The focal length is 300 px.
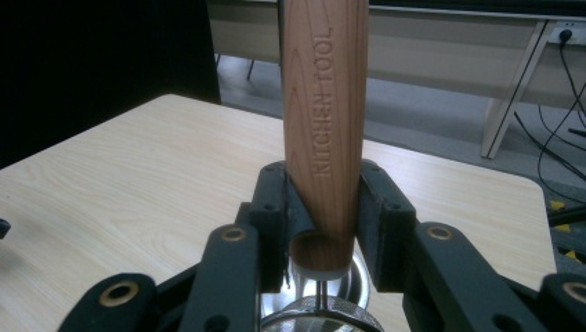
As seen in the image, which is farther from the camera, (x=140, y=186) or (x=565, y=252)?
(x=565, y=252)

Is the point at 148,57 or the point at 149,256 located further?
the point at 148,57

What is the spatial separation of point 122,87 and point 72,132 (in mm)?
264

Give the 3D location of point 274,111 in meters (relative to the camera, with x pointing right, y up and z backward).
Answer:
(-0.108, 0.323, -1.791)

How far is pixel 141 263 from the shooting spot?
1.142ft

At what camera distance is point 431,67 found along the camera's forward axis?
1353mm

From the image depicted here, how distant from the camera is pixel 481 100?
6.515ft

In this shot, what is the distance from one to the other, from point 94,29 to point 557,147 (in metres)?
2.228

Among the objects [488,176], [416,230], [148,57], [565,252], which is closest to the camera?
[416,230]

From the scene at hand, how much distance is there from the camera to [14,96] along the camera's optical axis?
98.0 centimetres

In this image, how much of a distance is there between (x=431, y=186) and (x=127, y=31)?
1.304m

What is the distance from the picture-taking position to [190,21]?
4.315 feet

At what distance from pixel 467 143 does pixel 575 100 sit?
0.457 metres

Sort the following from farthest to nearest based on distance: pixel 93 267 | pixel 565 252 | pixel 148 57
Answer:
pixel 148 57
pixel 565 252
pixel 93 267

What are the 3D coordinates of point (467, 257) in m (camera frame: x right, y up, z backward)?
(0.037, -0.019, -0.062)

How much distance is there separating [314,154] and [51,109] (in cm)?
133.7

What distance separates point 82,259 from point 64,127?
1017 mm

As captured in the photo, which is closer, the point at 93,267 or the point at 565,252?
the point at 93,267

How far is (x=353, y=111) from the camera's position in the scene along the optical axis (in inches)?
3.29

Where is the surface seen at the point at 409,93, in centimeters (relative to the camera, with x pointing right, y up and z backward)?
(82.3, 50.7, -210.4)

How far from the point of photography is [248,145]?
53.5 centimetres

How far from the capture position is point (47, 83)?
1.043m

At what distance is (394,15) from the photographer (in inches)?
50.86
